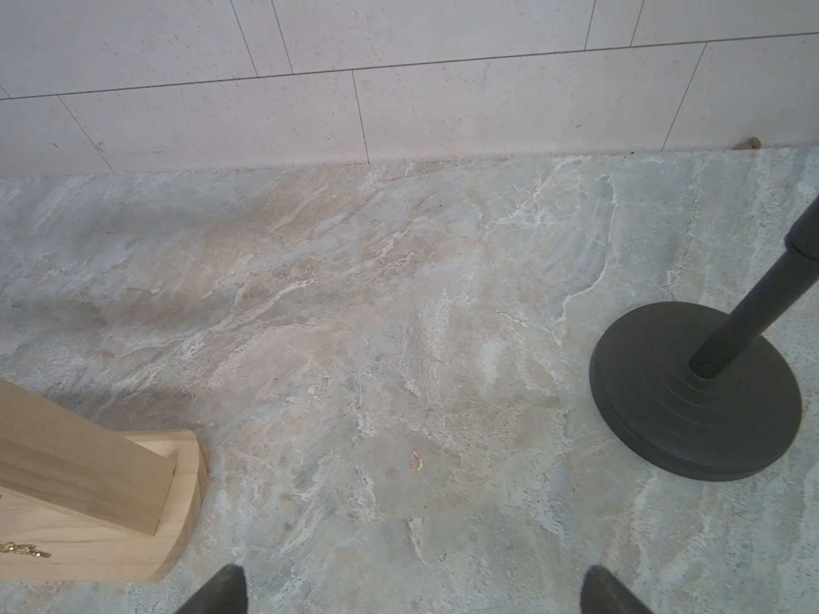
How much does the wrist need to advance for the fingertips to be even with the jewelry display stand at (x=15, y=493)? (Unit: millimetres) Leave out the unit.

59

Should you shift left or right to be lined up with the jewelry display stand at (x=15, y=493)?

left

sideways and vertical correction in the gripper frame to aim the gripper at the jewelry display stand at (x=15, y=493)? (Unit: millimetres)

left by 168, down by 31

